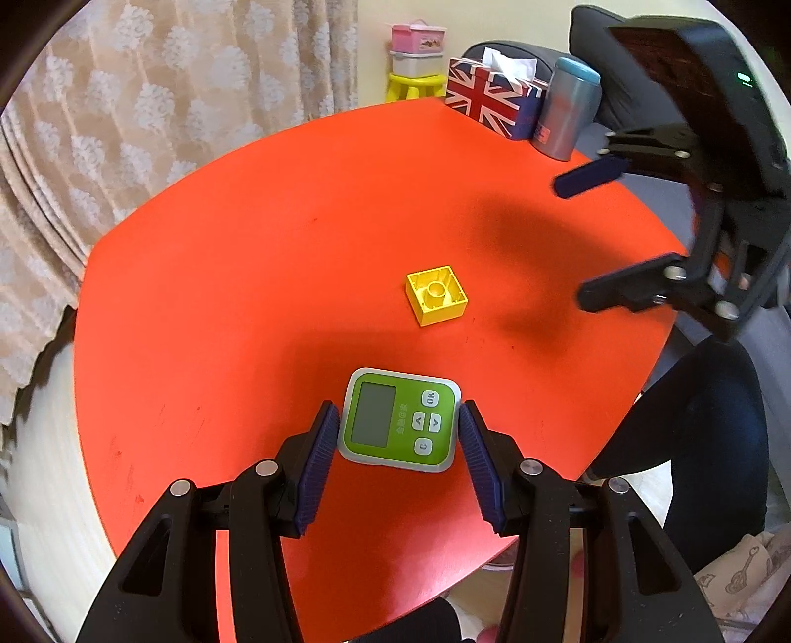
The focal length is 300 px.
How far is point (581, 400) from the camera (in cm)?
18.5
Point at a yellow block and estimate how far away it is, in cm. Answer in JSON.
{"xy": [435, 293], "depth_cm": 20.4}
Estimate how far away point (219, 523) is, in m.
0.061
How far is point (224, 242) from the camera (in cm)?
24.4
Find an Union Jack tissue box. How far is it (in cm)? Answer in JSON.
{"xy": [506, 106], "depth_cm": 32.3}
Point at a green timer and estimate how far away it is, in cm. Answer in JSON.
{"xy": [399, 420], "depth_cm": 11.8}
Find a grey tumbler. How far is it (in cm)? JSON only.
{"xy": [572, 101], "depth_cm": 26.2}
